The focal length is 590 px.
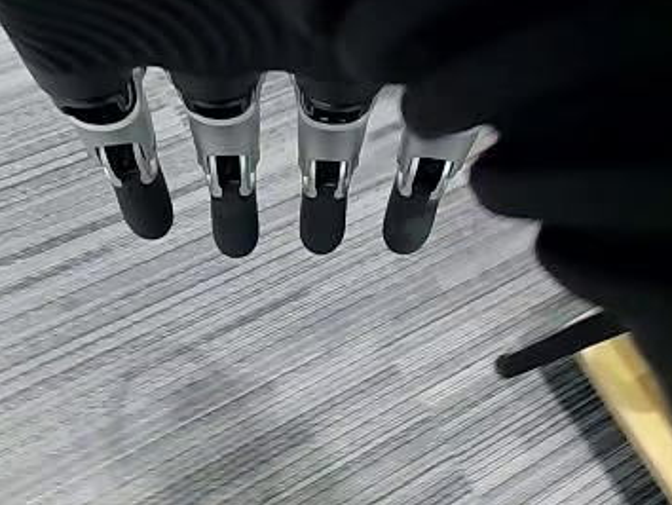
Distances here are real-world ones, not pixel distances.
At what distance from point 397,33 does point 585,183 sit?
0.081ft

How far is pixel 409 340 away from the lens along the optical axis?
0.596m

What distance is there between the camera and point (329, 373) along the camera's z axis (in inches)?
22.19

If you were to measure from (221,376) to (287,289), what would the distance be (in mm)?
111

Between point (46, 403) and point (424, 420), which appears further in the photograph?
point (424, 420)

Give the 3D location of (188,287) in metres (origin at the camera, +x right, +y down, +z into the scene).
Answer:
(-0.142, 0.033, 0.565)

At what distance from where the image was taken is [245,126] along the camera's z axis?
155 millimetres

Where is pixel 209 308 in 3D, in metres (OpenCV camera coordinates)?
(-0.121, 0.053, 0.561)

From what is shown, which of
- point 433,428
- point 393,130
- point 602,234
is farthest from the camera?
point 393,130

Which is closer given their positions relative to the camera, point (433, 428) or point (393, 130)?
point (433, 428)

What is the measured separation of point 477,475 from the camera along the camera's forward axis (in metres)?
0.555

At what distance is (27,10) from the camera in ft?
0.262

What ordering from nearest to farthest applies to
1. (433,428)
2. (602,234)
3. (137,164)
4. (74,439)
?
(602,234) < (137,164) < (74,439) < (433,428)

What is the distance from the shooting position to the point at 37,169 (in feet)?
1.878

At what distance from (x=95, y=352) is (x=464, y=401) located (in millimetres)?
356

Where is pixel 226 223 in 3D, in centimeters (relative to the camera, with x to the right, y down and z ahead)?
(-3.4, -0.9, 18.6)

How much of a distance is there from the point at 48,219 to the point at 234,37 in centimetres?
54.0

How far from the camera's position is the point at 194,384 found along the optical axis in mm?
528

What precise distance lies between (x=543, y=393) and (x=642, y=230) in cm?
58.4

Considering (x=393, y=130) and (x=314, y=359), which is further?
(x=393, y=130)

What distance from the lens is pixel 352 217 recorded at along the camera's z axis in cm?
63.8

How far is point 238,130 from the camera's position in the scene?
15.3 centimetres

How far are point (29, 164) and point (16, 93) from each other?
0.078m
